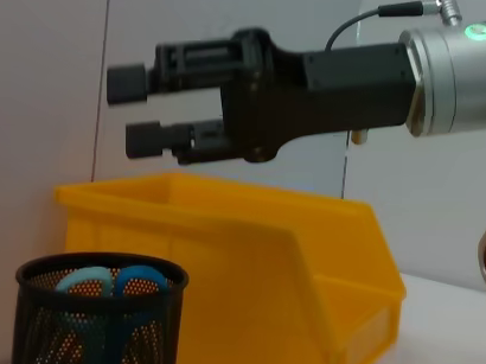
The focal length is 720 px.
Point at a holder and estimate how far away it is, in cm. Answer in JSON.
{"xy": [101, 324], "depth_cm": 32.5}
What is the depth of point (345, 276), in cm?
55.3
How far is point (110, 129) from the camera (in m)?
0.559
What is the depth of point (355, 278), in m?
0.550
